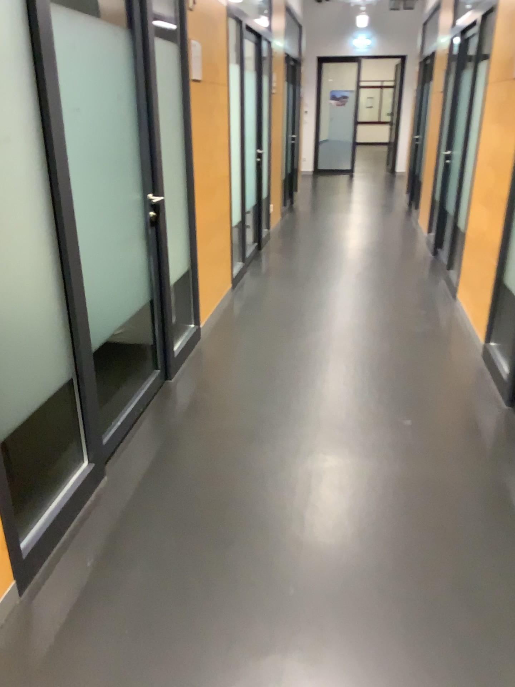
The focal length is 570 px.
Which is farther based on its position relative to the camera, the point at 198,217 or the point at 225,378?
the point at 198,217

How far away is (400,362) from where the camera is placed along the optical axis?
11.2 feet

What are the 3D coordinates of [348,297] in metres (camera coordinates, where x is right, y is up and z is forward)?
(0.74, 0.31, 4.56)

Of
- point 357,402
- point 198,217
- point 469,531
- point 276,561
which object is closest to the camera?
point 276,561

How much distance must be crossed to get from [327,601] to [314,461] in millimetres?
759

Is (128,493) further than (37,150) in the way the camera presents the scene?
Yes

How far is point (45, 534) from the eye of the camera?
6.24 ft

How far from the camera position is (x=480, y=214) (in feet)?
12.6

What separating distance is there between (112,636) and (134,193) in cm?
182

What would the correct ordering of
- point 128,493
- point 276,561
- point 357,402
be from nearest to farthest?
1. point 276,561
2. point 128,493
3. point 357,402

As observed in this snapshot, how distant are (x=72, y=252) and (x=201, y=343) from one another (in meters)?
1.81

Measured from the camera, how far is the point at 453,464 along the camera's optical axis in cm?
244

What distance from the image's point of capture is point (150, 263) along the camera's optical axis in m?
2.87

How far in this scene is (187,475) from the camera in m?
2.38

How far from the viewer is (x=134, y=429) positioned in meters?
2.69

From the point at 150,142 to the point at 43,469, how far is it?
1.54 metres

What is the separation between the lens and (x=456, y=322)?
4.04 metres

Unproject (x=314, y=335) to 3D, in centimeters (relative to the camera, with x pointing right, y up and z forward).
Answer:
(39, 0, 381)

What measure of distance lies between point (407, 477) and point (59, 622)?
1416 mm

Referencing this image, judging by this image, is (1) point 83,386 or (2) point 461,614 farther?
(1) point 83,386

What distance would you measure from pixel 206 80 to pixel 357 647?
299 cm

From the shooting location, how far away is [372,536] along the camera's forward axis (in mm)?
2029

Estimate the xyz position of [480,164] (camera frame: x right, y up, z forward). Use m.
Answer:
(1.51, 1.16, 3.81)
